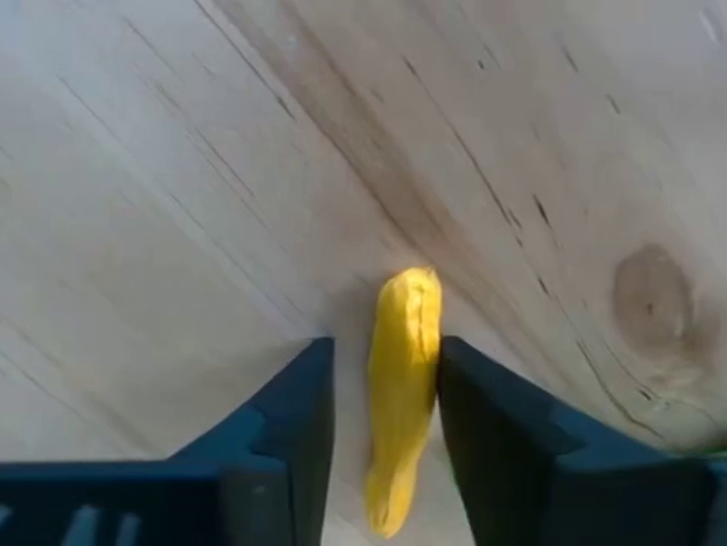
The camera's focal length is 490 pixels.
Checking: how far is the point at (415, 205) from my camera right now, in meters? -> Maybe 0.100m.
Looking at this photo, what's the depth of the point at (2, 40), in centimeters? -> The depth is 8.6cm.
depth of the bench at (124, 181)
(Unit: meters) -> Roughly 0.095m from the viewpoint.
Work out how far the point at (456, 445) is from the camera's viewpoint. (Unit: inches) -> Looks like 3.6in.
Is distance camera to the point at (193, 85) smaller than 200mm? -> yes
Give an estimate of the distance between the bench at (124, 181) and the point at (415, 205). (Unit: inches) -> Close to 2.3in.
